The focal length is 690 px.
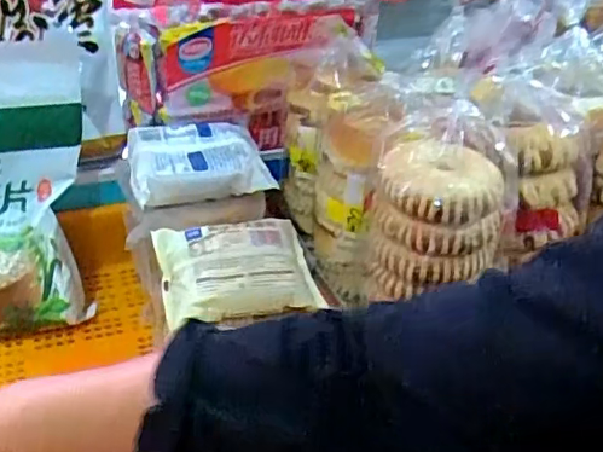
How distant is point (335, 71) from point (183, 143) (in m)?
0.192

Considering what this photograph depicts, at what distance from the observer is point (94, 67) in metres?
0.804

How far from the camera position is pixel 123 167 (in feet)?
2.751

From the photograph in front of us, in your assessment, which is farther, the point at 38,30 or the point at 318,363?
the point at 38,30

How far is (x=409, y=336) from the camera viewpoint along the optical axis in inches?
13.27

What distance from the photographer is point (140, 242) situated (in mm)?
760

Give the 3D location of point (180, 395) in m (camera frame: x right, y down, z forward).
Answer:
(-0.064, 0.090, 0.353)

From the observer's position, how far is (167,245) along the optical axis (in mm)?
726

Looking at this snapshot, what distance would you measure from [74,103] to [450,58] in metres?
0.416

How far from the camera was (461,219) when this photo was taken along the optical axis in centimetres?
61.0

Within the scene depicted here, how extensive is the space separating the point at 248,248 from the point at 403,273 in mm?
165

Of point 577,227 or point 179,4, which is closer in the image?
point 577,227

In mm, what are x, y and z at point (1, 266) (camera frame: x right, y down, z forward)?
(-337, 45, 742)

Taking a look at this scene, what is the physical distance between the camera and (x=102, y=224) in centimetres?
86.3

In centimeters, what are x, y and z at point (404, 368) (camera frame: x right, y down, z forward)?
(5.0, 7.0, 33.9)

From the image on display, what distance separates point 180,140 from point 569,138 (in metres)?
0.414

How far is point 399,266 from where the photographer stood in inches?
25.22

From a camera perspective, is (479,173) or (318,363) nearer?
(318,363)

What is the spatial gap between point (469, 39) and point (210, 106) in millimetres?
301

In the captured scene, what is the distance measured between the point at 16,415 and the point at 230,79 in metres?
0.547

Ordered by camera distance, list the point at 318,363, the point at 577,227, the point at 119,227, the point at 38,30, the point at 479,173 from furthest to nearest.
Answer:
the point at 119,227, the point at 38,30, the point at 577,227, the point at 479,173, the point at 318,363

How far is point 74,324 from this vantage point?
80.1 cm

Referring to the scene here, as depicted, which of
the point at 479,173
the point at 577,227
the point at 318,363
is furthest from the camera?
the point at 577,227
